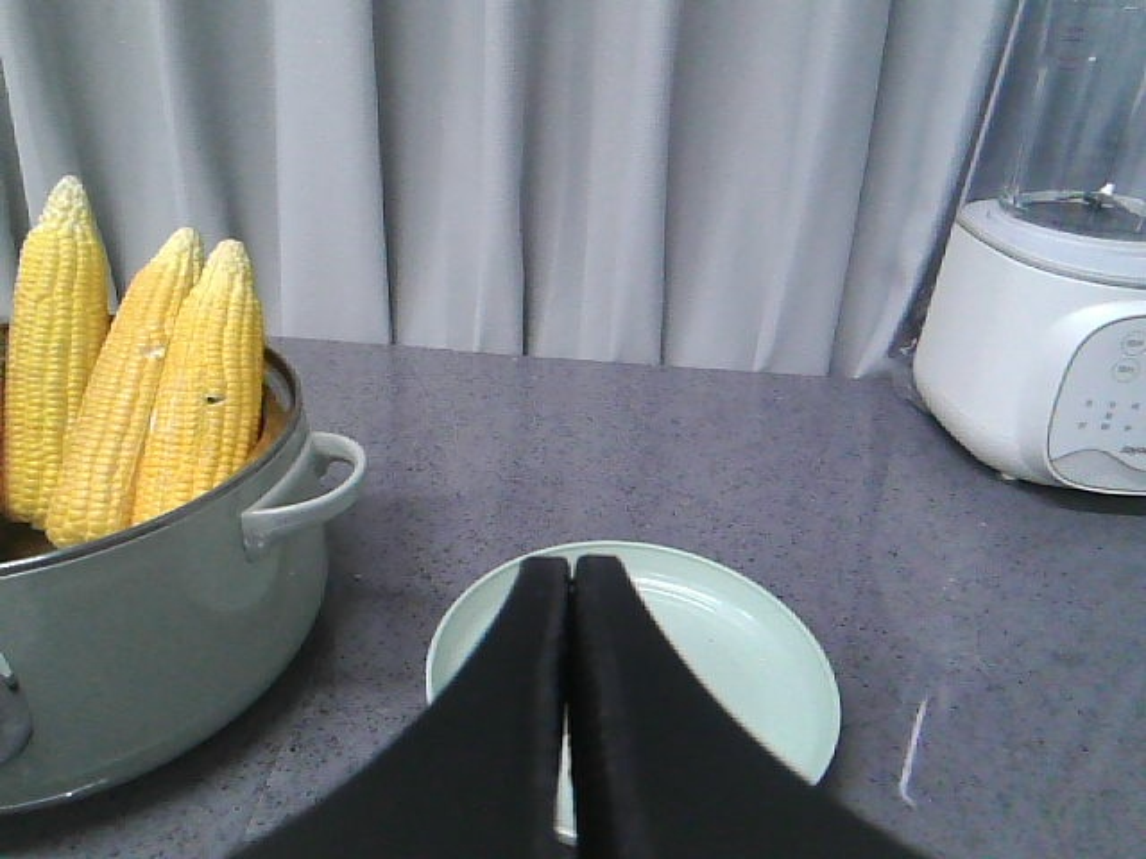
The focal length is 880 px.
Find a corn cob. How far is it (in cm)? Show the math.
Location: (58, 331)
Edge pixels: (39, 527), (74, 178)
Size in pixels = sqrt((74 - 39)^2 + (527 - 178)^2) = 351 px
True size ≈ 18.4 cm
Distance = focal length * true size / size in pixels = 880 * 18.4 / 351 = 46.1 cm
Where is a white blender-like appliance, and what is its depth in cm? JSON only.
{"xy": [1032, 339], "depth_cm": 60.0}
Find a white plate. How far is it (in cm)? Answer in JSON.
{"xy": [735, 634], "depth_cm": 48.0}
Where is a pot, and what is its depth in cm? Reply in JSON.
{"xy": [145, 634], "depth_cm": 34.8}
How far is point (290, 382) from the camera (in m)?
0.453
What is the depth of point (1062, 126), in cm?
66.6
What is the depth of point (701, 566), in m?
0.509
